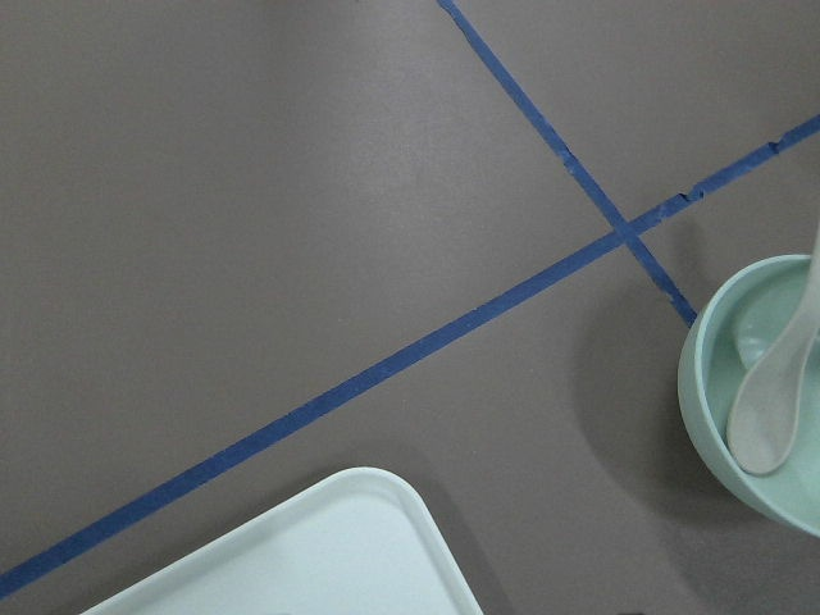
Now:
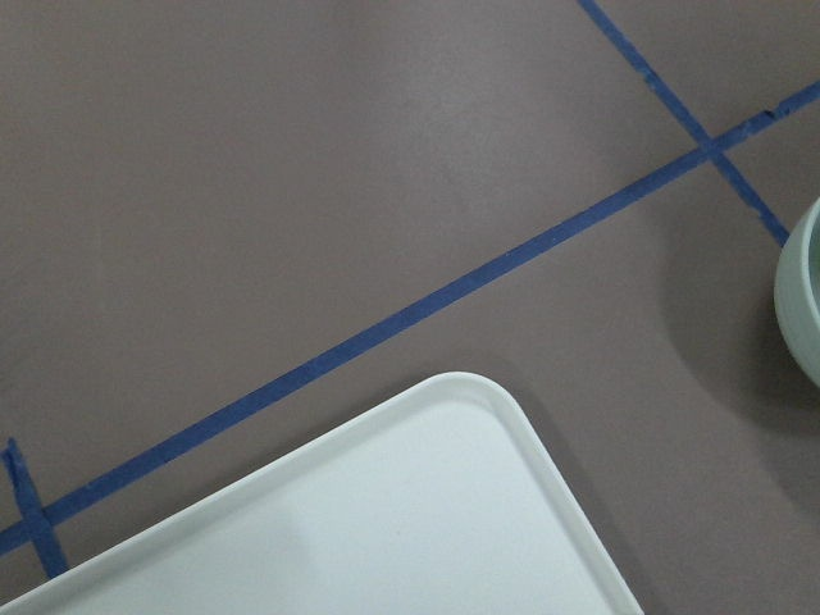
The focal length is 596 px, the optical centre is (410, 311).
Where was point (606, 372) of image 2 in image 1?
[515, 461]
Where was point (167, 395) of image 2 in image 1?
[70, 490]
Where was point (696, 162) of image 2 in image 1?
[611, 245]
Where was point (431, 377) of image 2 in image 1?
[335, 473]
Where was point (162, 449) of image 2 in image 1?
[62, 547]
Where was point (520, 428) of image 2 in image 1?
[426, 523]
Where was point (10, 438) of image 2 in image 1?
out of view
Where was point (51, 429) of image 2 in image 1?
out of view
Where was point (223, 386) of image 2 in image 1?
[128, 480]
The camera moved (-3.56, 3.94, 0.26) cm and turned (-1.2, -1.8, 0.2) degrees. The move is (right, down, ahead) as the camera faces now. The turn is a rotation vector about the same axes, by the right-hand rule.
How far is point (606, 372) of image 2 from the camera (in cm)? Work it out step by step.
In image 1: (515, 461)
Lens distortion: small
Corrected for the turn = (515, 461) rotated by (1.2, 1.8, -0.2) degrees = (534, 448)
Parallax in y = 448 - 372 = 76 px
Pixels from centre = 448 - 311 = 137 px
Depth = (focal length × move down - pixels from centre × move ahead) / parallax = (596 × 3.94 - 137 × 0.26) / 76 = (2348.24 - 35.62) / 76 = 2312.62 / 76 = 30.4 cm
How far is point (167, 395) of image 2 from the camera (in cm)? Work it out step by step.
In image 1: (70, 490)
Lens distortion: small
Corrected for the turn = (70, 490) rotated by (1.2, 1.8, -0.2) degrees = (97, 475)
Parallax in y = 475 - 395 = 80 px
Pixels from centre = 475 - 311 = 164 px
Depth = (focal length × move down - pixels from centre × move ahead) / parallax = (596 × 3.94 - 164 × 0.26) / 80 = (2348.24 - 42.64) / 80 = 2305.6 / 80 = 28.8 cm
